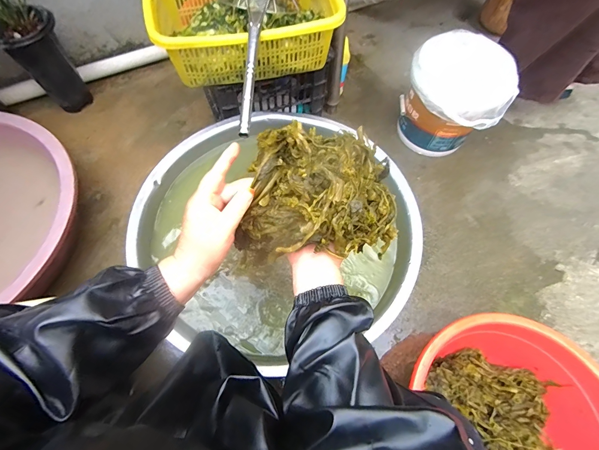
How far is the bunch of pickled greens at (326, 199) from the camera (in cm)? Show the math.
Edges: (235, 235), (397, 235)
True size ~ 20.5 cm
Size in pixels = 397 - 235 = 162 px
Focal length ~ 310 px
Depth = focal length * true size / size in pixels = 310 * 20.5 / 162 = 39.2 cm
